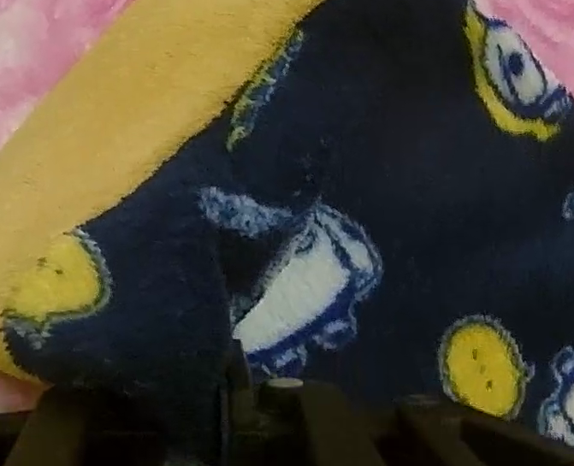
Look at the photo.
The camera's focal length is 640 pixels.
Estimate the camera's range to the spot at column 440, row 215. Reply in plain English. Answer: It's 18.3 cm away.
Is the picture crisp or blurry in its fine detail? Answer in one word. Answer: Blurry
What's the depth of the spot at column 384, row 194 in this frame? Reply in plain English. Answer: It's roughly 18.2 cm from the lens.
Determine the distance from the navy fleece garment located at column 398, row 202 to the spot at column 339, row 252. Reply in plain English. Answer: ~2.3 cm
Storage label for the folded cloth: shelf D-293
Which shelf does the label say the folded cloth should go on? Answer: The label says it should go on shelf D-293.
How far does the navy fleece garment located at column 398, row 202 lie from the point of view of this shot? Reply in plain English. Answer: The depth is 18.2 cm.
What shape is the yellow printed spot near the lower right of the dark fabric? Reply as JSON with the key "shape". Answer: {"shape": "round"}
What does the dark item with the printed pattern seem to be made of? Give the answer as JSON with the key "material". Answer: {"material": "fabric"}
